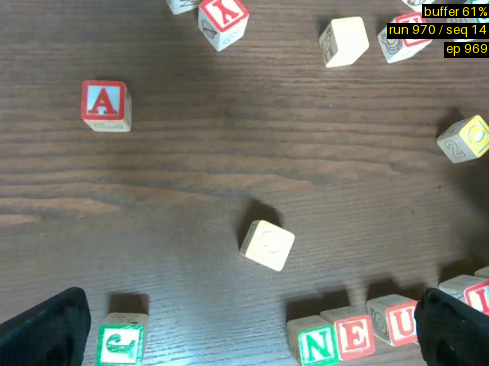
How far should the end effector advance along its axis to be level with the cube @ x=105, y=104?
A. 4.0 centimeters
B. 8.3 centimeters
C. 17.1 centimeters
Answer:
C.
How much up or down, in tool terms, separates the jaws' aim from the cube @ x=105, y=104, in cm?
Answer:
up: 2.0 centimeters
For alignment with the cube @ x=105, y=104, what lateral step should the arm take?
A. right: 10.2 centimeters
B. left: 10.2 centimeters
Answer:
B.
